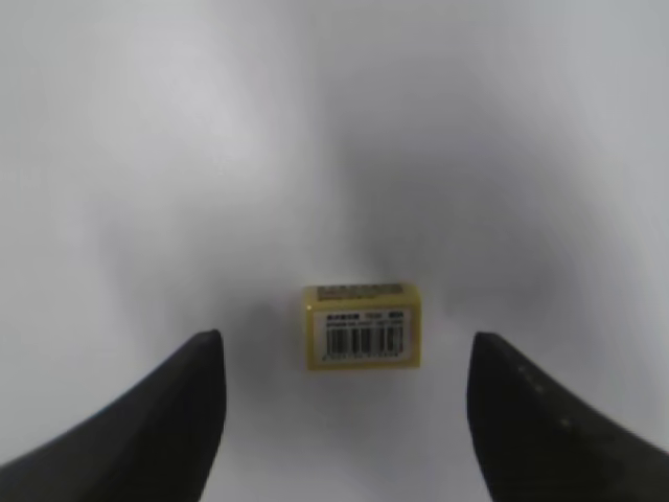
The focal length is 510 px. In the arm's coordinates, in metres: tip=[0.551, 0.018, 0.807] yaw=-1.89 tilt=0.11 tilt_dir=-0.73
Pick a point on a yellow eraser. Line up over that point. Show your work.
Yellow eraser: pixel (361, 326)
Spot straight below the gripper: (341, 341)
Gap right in the image ≈ 0.005 m
Gap up in the image ≈ 0.004 m
Image right, in the arm's axes = (cos(yaw), sin(yaw)) = (cos(-1.89), sin(-1.89)) = (-0.314, -0.949)
Image up, in the arm's axes = (-sin(yaw), cos(yaw)) = (0.949, -0.314)
Move = gap right * image right + gap up * image up = 0.005 * (-0.314, -0.949) + 0.004 * (0.949, -0.314) = (0.002, -0.006) m
Goal = tip + move = (0.551, 0.018) + (0.002, -0.006) = (0.553, 0.012) m
Distance to move = sqrt(0.002^2 + (-0.006)^2) = 0.006 m
Lined up before moving (within 0.02 m)? 0.006 < 0.02, so yes
